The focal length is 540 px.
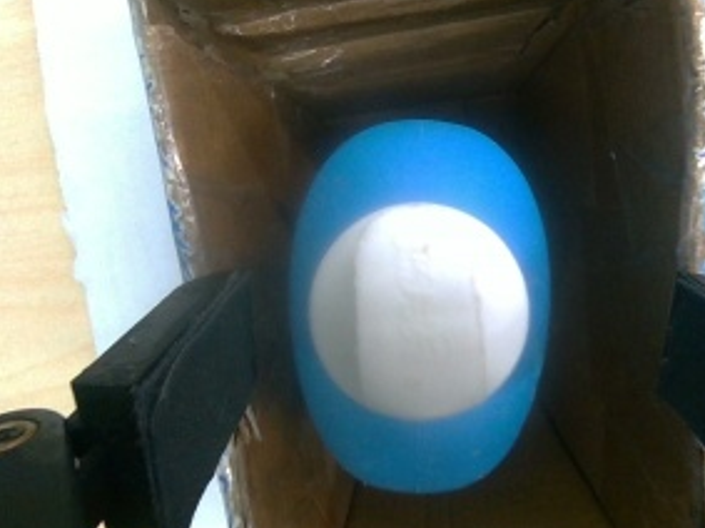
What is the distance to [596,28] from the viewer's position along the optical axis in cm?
13.3

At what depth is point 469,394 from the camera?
7.7 cm

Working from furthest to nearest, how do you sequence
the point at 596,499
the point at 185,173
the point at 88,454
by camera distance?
the point at 596,499
the point at 185,173
the point at 88,454

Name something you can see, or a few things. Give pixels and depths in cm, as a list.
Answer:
- bottle [412, 337]: 7.5 cm

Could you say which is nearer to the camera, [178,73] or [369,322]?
[369,322]

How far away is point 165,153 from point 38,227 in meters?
0.239

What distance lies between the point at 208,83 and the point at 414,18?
5.7 cm

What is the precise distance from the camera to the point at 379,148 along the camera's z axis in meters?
0.104

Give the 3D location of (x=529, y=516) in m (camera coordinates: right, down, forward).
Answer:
(0.058, 0.083, 0.172)

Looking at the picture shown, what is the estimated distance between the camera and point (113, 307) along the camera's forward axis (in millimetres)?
297

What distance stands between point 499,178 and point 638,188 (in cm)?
4.1

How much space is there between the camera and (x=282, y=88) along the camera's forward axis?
0.584 ft

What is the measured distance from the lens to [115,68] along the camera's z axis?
28.5cm

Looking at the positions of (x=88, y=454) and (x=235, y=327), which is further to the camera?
(x=235, y=327)

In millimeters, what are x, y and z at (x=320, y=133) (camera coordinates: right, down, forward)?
(-13, -55, 230)

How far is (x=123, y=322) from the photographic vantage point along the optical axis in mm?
297

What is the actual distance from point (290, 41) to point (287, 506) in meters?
0.121

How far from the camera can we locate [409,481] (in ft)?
0.359
